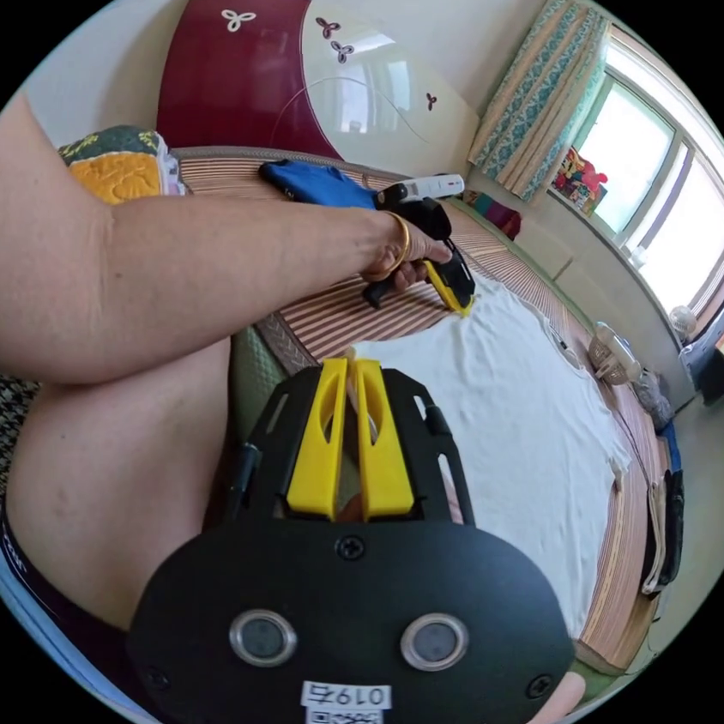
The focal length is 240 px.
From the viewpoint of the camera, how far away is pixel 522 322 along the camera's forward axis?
1.859 ft

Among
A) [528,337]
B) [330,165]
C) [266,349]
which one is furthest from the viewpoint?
[330,165]

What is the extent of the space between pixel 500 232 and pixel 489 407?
181.7cm

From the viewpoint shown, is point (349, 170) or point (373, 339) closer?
point (373, 339)

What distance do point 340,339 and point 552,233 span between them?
202.0 centimetres

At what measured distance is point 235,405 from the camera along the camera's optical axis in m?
0.28

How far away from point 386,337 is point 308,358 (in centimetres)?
12.3

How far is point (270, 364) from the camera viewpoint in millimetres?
267

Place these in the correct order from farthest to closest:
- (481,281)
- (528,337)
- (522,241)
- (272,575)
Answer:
(522,241) → (481,281) → (528,337) → (272,575)

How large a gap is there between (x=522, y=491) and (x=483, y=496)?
0.09 meters

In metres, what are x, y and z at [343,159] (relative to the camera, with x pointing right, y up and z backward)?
(-0.070, 0.864, -0.817)

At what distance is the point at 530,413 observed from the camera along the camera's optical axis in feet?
1.22

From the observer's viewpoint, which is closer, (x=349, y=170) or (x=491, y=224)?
(x=349, y=170)

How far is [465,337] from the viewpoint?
410 millimetres

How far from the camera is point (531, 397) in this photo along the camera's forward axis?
1.307 ft

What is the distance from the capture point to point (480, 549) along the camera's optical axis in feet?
0.14

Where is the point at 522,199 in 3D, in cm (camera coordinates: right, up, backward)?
(118.2, 118.0, -130.0)

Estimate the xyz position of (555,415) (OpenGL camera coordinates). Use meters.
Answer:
(0.404, -0.109, -0.402)

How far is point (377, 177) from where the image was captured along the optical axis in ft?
3.26

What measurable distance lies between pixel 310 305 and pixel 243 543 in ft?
1.05

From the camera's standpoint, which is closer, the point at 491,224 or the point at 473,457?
the point at 473,457

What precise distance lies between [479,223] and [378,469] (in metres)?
1.80

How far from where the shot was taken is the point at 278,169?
0.57m
